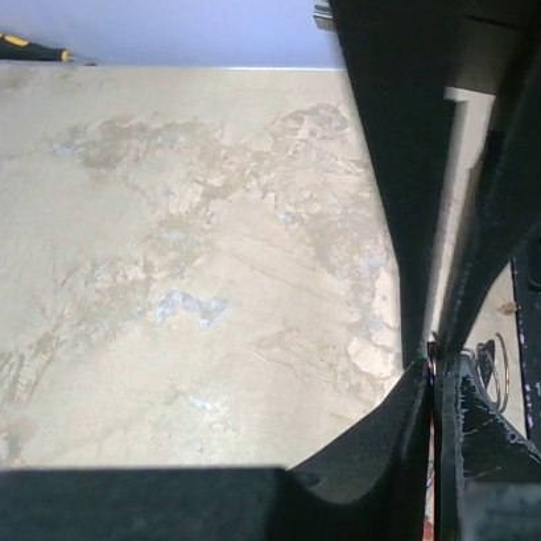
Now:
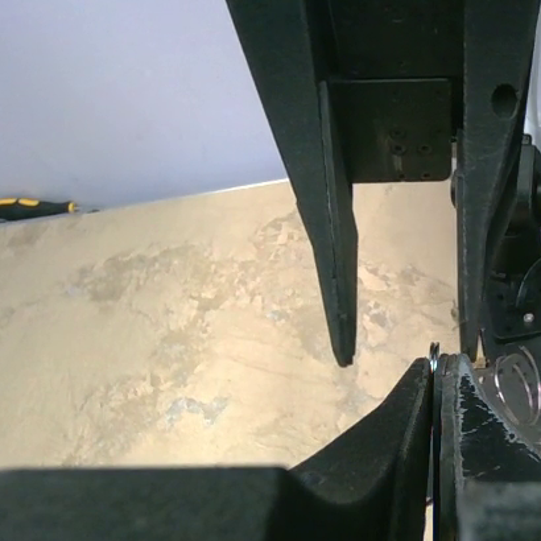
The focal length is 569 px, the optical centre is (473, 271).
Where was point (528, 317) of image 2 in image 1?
out of view
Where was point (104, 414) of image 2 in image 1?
[88, 295]
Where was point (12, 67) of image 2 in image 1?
out of view
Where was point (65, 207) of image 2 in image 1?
[58, 55]
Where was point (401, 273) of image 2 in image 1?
hidden
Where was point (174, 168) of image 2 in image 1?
[188, 32]
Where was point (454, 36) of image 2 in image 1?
moved
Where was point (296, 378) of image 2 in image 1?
[306, 290]
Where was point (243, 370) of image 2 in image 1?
[248, 271]
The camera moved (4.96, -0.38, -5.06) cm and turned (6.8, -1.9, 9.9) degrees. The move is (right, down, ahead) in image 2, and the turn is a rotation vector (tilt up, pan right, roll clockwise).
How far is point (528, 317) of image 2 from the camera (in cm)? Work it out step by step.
Same point in image 1: out of view, so can't triangulate
Depth ≈ 53.4 cm
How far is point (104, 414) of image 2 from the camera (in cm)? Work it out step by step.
Same point in image 1: (88, 295)
Lens distortion: too large to triangulate
Depth ≈ 51.4 cm
